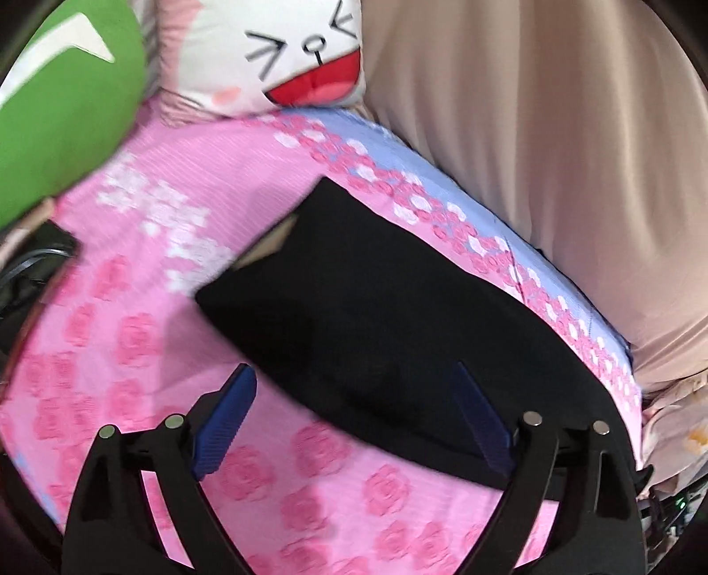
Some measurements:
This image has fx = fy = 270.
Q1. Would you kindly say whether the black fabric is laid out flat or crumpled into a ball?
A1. Laid out flat

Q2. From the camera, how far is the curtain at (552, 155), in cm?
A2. 31.0 centimetres.

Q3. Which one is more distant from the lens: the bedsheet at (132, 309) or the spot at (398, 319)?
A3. The spot at (398, 319).

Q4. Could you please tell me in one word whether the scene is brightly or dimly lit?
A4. Brightly

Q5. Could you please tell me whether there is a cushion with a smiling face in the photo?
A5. Yes, there is a cushion with a smiling face at the top of the photo.

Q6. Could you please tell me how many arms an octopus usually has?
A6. Eight arms

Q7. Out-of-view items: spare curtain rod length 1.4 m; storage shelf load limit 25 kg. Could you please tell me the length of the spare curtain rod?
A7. 1.4 m

